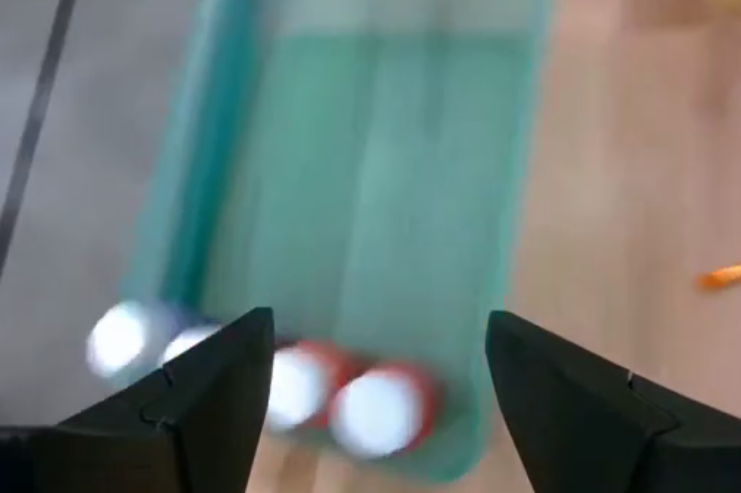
(1) Side offset from my fingertips to the tray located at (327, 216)?
Solution: left by 19mm
(2) Is the white cap located at (376, 415) beyond where the jaws end up after a 50mm advance along their pointing direction?
Solution: no
(3) Distance of the tray from the lens?
Solution: 290mm
